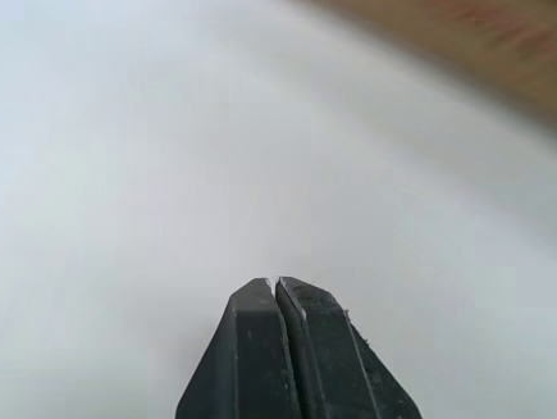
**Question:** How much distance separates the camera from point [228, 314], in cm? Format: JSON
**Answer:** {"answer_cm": 7.3}

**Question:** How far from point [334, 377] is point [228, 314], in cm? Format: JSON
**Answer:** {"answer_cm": 1.8}

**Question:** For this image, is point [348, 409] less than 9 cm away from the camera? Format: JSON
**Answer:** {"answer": true}

